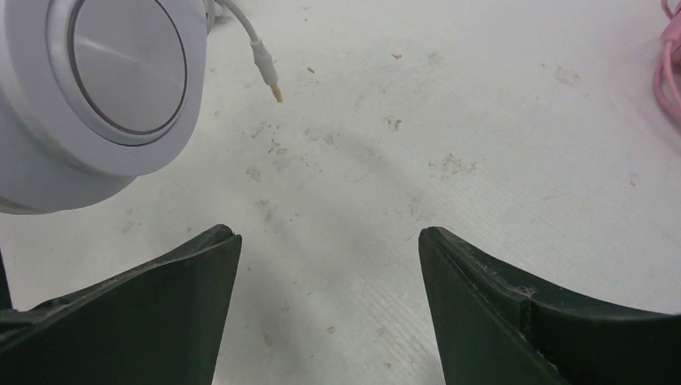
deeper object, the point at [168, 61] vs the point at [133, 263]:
point at [133, 263]
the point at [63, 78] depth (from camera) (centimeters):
9.1
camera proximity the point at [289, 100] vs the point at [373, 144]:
point at [373, 144]
